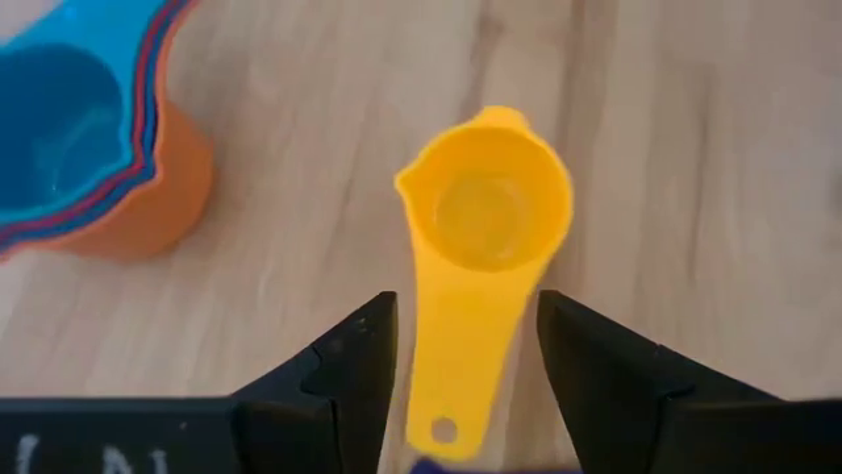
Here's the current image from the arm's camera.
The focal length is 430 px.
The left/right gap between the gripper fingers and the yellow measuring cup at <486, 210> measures 0.7 inches right.
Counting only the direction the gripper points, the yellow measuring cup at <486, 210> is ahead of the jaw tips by 3.8 inches.
